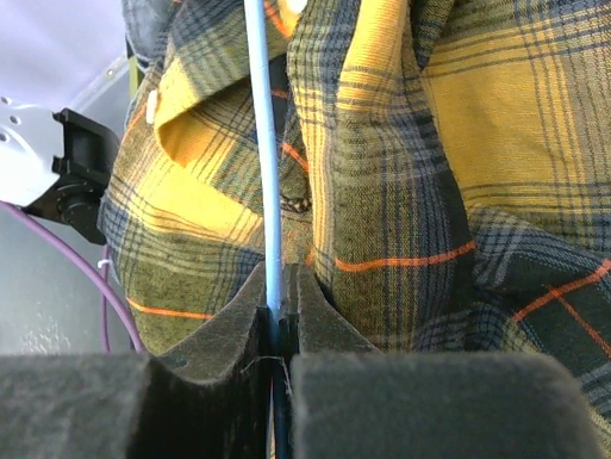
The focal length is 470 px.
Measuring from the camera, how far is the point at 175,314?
210 millimetres

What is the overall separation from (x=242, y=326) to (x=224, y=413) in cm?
4.3

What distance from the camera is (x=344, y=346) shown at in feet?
0.271

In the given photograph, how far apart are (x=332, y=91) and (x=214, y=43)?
72 millimetres

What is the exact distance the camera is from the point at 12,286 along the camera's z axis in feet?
2.150

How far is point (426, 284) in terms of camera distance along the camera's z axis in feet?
0.397

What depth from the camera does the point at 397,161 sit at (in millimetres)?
113

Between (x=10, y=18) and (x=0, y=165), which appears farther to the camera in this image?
(x=10, y=18)

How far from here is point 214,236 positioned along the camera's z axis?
192 mm

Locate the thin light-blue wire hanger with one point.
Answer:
(257, 103)

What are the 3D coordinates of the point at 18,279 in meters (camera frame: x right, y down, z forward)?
(-0.400, 0.070, 0.649)

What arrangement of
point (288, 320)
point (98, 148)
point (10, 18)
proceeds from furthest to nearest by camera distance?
point (10, 18)
point (98, 148)
point (288, 320)

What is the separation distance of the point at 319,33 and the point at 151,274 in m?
0.130

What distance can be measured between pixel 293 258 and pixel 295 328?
6.1cm

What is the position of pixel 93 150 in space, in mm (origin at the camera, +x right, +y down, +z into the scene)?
(-172, -64, 375)

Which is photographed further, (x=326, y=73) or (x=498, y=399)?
(x=326, y=73)

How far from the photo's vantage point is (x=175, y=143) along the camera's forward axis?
181 mm

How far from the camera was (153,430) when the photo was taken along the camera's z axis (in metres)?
0.033
